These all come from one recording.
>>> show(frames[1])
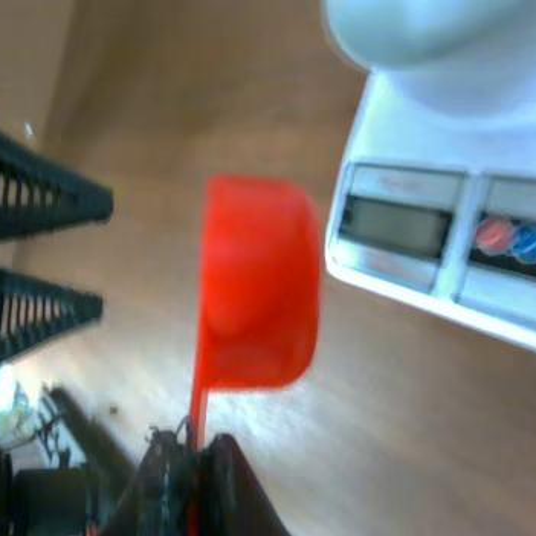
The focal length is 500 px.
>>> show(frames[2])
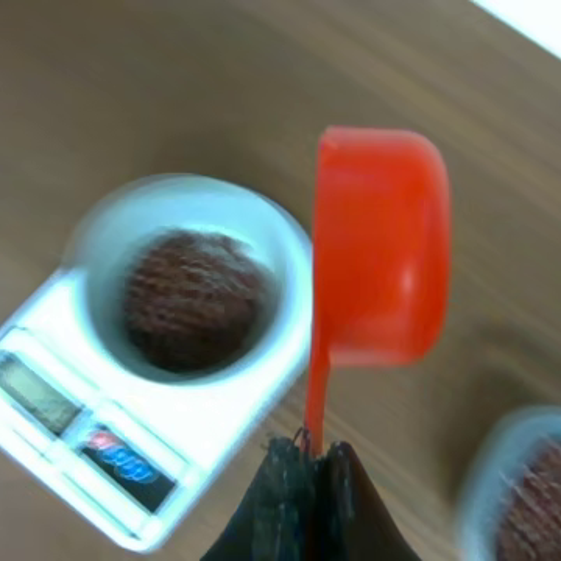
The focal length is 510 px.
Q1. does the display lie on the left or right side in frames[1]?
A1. Right

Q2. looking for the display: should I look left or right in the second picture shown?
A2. Left

